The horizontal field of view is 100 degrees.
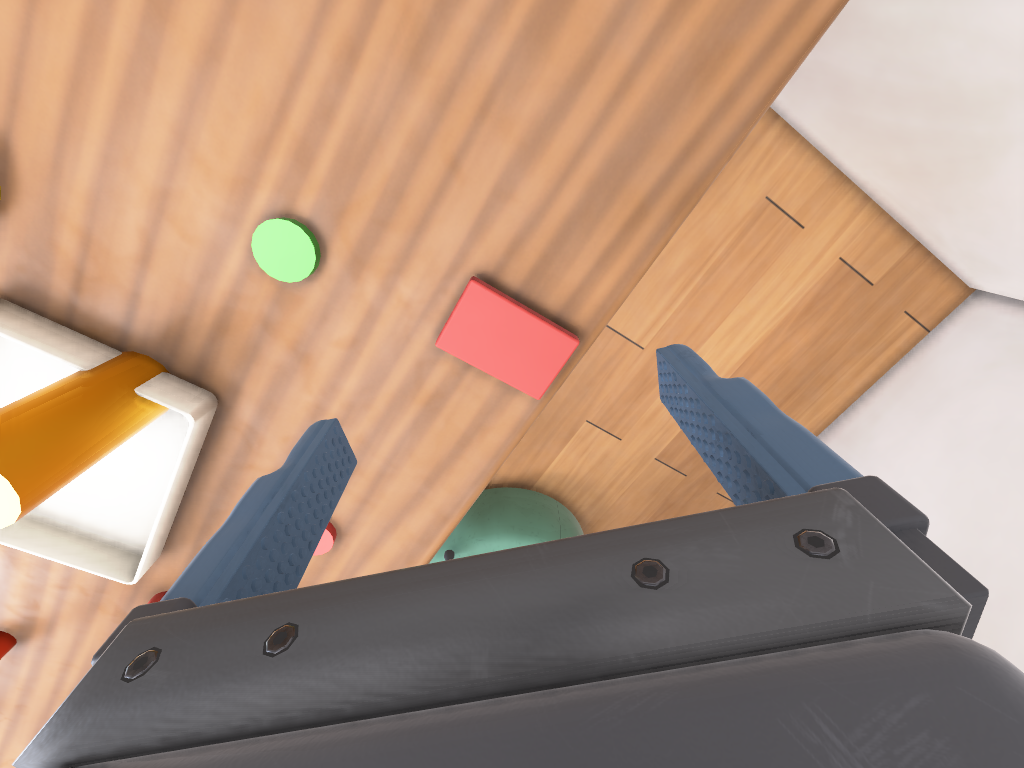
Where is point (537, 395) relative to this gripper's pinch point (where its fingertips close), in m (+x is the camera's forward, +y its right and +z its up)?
(0.142, 0.022, 0.001)

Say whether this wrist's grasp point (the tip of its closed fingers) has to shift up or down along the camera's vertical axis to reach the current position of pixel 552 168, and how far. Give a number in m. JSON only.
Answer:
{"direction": "up", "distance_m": 0.130}

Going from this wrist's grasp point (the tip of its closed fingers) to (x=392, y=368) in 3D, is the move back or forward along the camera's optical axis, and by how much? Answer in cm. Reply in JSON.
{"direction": "forward", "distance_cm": 14.3}

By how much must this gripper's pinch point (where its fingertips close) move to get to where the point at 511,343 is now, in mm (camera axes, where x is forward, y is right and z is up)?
(125, 4, 34)

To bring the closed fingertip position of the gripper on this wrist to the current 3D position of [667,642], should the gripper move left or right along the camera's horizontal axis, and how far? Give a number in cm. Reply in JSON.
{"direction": "right", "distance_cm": 2.2}

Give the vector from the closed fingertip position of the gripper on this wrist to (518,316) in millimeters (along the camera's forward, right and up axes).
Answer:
(117, 9, 50)

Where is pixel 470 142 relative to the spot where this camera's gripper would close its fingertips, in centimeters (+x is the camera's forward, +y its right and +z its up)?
(8.5, -1.8, 14.1)

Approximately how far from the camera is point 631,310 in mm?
1113

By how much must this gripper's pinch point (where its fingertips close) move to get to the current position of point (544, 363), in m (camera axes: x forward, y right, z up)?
(0.132, 0.026, 0.022)

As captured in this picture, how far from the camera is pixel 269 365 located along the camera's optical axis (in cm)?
29.2

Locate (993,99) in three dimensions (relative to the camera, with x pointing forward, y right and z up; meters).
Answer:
(0.562, 0.622, 0.368)

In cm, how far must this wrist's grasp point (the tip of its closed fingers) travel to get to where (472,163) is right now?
16.0

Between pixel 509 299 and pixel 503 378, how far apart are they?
2.08 inches

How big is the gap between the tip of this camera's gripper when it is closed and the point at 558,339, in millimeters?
134

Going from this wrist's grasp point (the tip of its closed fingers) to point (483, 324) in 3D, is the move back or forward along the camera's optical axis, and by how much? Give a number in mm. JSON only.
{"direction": "forward", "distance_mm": 119}

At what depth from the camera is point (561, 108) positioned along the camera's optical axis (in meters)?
0.232

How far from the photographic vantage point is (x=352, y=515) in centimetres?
35.2

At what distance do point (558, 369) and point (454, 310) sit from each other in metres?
0.077

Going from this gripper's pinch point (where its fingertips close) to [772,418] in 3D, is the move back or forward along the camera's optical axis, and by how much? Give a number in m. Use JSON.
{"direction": "back", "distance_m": 0.055}

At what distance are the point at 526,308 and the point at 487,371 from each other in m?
0.048
